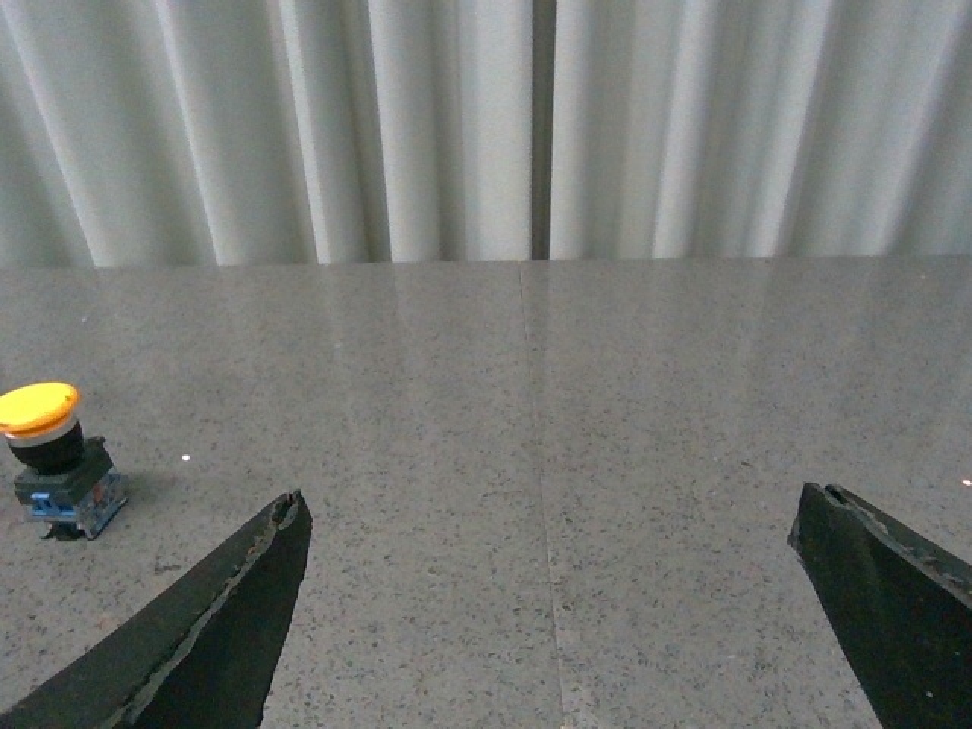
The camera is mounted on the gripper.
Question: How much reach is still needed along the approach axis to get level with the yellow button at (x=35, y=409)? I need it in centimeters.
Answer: 16.5 cm

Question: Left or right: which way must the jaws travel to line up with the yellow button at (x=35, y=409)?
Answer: Left

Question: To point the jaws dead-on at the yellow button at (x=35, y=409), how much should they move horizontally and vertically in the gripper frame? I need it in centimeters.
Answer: 22.7 cm left, then 9.1 cm down

